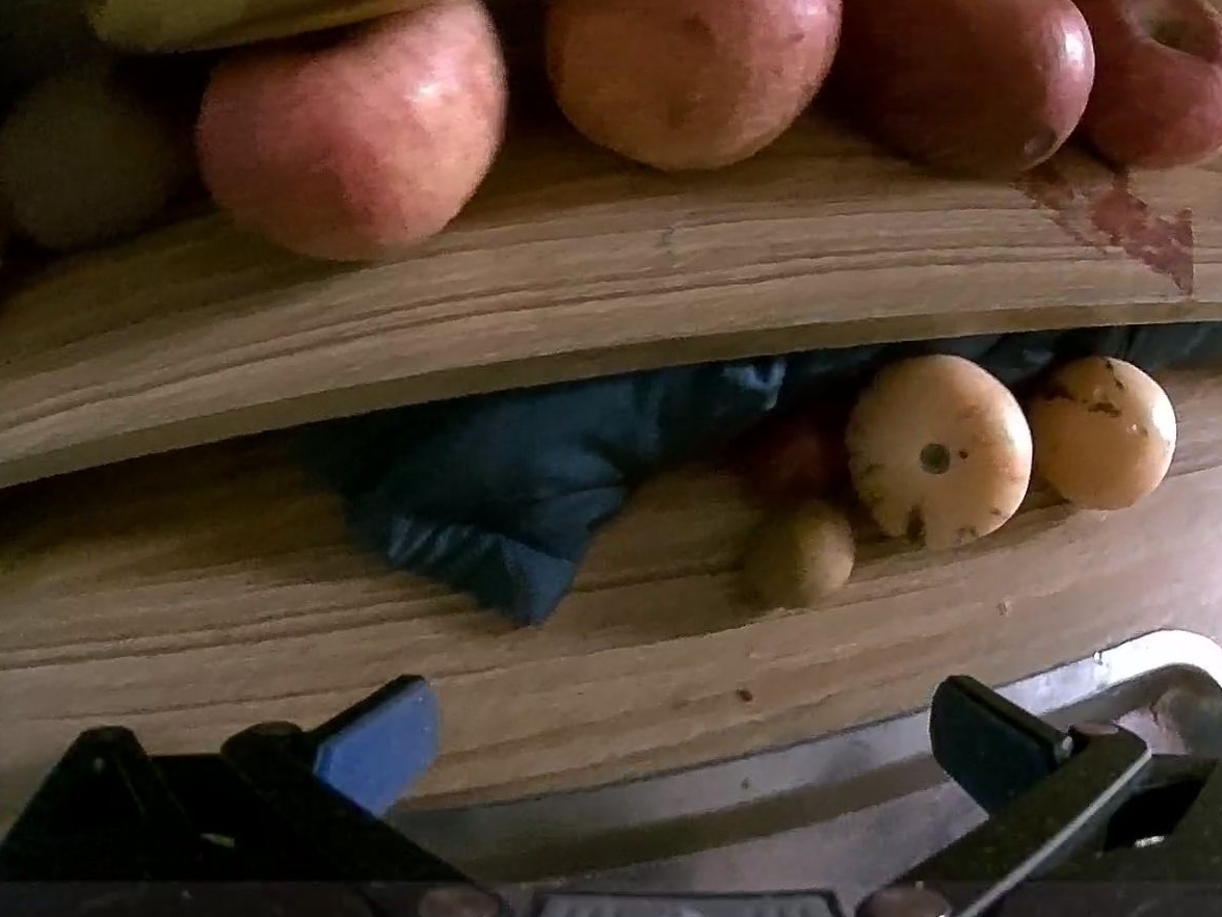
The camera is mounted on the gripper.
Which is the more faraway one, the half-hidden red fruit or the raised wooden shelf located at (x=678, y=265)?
the half-hidden red fruit
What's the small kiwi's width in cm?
3 centimeters
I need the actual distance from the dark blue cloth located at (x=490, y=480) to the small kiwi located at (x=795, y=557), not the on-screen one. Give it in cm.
8 centimeters
